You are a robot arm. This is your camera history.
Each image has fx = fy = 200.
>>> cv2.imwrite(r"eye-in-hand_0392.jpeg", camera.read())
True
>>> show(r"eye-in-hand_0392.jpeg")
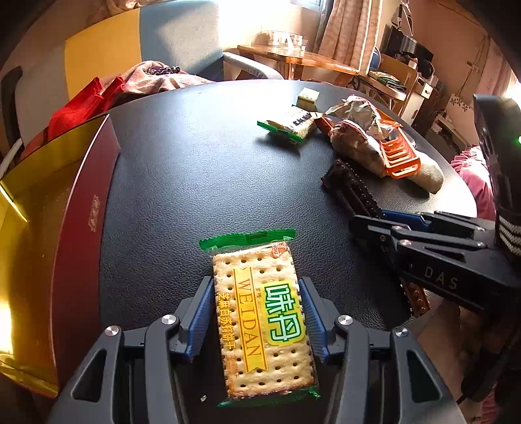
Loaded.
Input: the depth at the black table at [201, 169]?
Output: 19.5 cm
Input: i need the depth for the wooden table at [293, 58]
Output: 61.6 cm
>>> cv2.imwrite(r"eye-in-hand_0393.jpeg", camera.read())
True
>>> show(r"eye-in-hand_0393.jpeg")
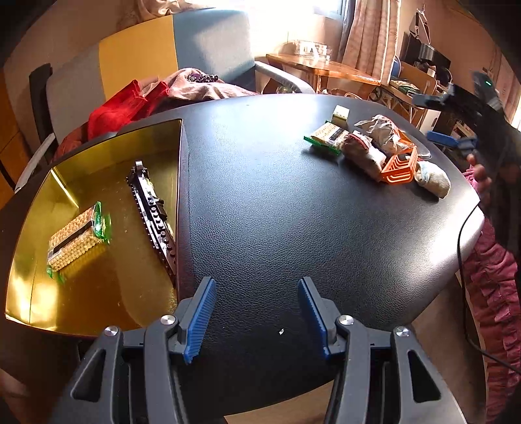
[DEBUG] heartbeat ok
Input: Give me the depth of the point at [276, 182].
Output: 25.1 cm
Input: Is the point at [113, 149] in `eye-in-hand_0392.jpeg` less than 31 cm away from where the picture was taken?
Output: Yes
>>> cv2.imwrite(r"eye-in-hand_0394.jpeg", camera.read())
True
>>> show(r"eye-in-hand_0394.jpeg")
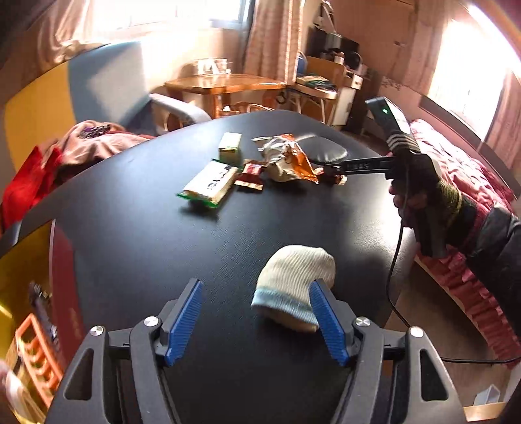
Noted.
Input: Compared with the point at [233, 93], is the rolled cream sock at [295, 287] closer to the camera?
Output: Yes
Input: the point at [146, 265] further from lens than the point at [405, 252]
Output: No
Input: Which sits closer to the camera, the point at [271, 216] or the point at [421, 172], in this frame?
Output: The point at [421, 172]
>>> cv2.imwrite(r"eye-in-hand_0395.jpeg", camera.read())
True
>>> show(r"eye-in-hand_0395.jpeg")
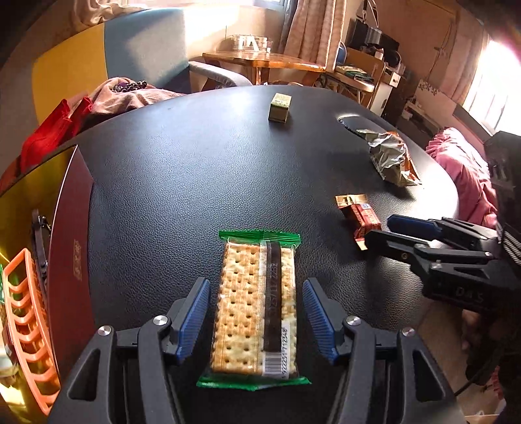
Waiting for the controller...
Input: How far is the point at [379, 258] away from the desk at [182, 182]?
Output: 21.2 cm
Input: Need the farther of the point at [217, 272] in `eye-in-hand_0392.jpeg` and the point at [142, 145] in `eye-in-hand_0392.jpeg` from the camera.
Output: The point at [142, 145] in `eye-in-hand_0392.jpeg`
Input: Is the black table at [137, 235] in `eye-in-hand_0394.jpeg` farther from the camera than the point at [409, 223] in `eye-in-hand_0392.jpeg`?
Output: Yes
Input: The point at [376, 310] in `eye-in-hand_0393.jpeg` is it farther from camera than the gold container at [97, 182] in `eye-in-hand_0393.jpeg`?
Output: No
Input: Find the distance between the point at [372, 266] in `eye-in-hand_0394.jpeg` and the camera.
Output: 22.8 cm
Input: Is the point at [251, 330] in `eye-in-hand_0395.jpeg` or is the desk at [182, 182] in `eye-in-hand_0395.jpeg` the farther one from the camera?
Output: The desk at [182, 182] in `eye-in-hand_0395.jpeg`
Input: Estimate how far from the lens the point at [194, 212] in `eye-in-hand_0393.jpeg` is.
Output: 22.0 cm
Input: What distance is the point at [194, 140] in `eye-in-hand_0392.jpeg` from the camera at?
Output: 22.5 cm
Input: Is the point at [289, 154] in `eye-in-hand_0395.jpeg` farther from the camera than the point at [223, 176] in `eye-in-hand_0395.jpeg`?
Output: Yes
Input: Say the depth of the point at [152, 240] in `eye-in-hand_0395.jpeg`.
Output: 15.2 cm
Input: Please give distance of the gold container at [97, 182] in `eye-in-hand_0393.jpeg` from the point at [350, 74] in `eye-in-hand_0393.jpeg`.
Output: 111.3 cm
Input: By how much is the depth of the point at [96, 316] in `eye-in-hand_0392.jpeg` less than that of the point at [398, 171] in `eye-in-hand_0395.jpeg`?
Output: 11.2 cm
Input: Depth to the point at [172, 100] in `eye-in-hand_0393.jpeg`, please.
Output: 48.9 cm
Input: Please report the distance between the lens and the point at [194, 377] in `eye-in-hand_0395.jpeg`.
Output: 9.8 cm
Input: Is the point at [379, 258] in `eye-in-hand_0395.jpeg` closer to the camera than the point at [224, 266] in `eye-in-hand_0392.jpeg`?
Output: No
